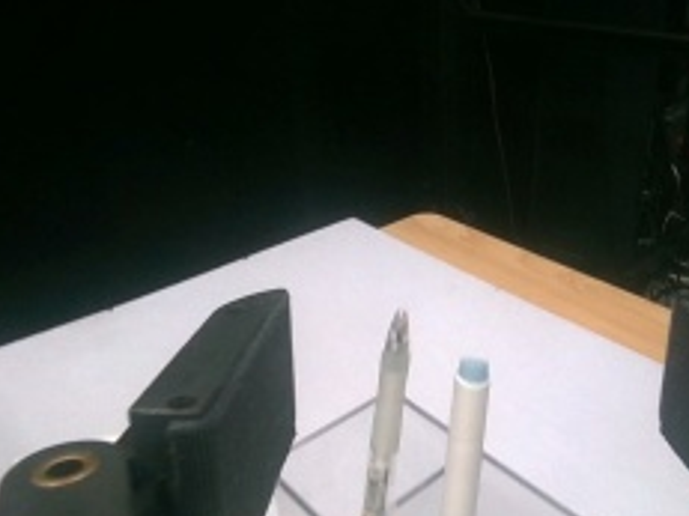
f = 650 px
<question>What's the distance to pixel (x=663, y=46) from the camera position?</question>
<answer>It's roughly 109.3 cm from the lens.</answer>
<question>So which is further, pixel (x=547, y=198) or pixel (x=320, y=46)?</question>
<answer>Pixel (x=547, y=198) sits farther back.</answer>
<question>Compute the norm of the vector from pixel (x=320, y=46) to pixel (x=547, y=198).</question>
<answer>roughly 86.0 cm</answer>
<question>Distance of pixel (x=660, y=99) relative to pixel (x=633, y=153)?</question>
<answer>About 27.8 cm.</answer>
<question>If I'm looking through this camera, how far away is pixel (x=99, y=96)?</question>
<answer>82.4 cm from the camera.</answer>
<question>Camera-to-pixel (x=633, y=153) range?</question>
<answer>153.4 cm, roughly.</answer>
<question>how far away is pixel (x=472, y=502) from pixel (x=663, y=46)</question>
<answer>roughly 110.5 cm</answer>
<question>Pixel (x=660, y=99) — depth?</question>
<answer>Depth: 169.5 cm.</answer>
